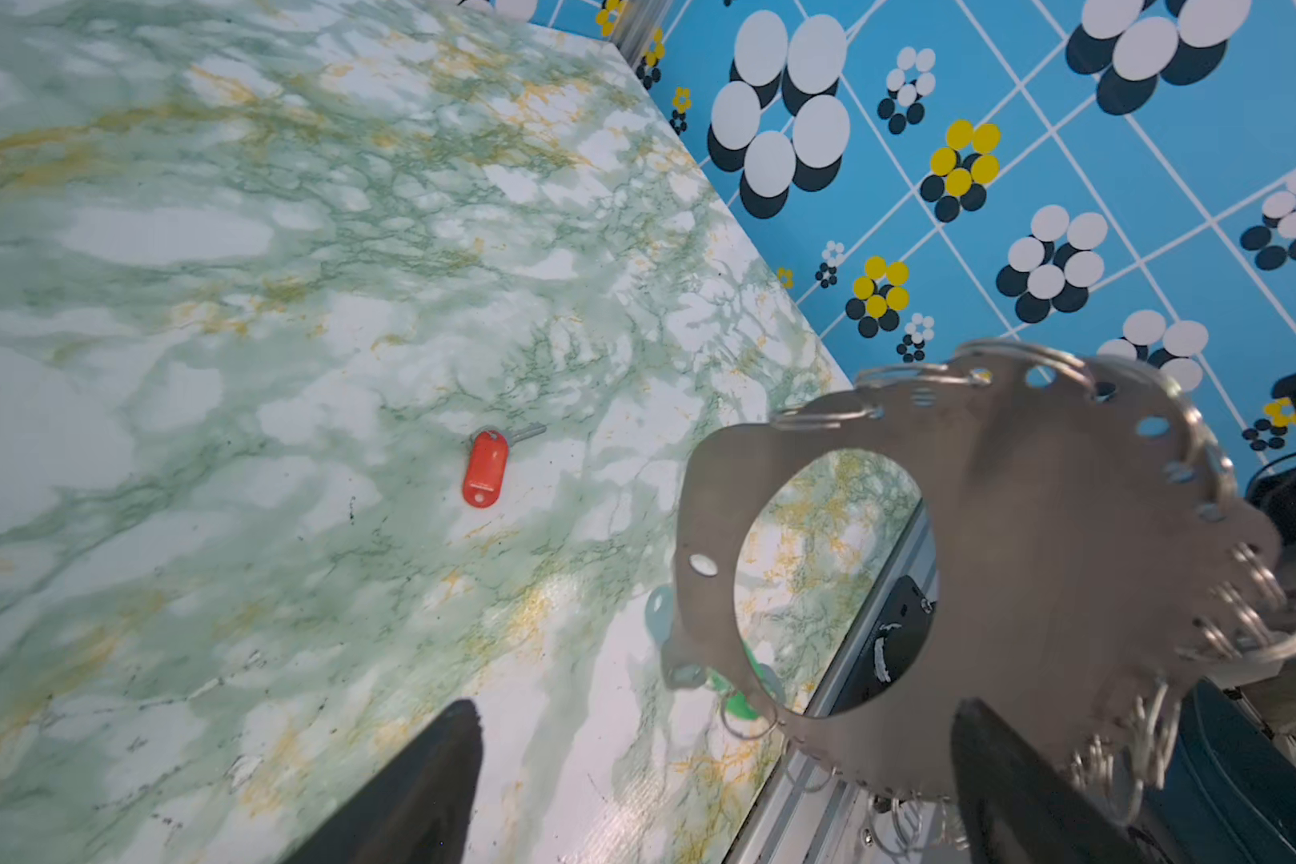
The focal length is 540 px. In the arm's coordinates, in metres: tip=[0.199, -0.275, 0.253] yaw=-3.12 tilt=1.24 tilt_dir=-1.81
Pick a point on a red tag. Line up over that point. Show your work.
Red tag: at (490, 447)
Where the gripper would land: (392, 829)
Error right in the image ≈ -0.008 m (measured parallel to the ground, though from here the point appears right of the landing spot)
Error up in the image ≈ 0.186 m
Image right, in the arm's axes = (cos(yaw), sin(yaw)) = (cos(-3.12), sin(-3.12)) = (-1.000, -0.022)
Image up, in the arm's axes = (-sin(yaw), cos(yaw)) = (0.022, -1.000)
Move = error right × image right + error up × image up = -0.008 × (-1.000, -0.022) + 0.186 × (0.022, -1.000) = (0.012, -0.186) m
Goal = tip + move = (0.199, -0.275) + (0.012, -0.186) = (0.211, -0.461) m
Length of the move = √(0.012² + (-0.186)²) = 0.186 m
Lined up already (within 0.02 m)? 0.186 ≥ 0.02, so no
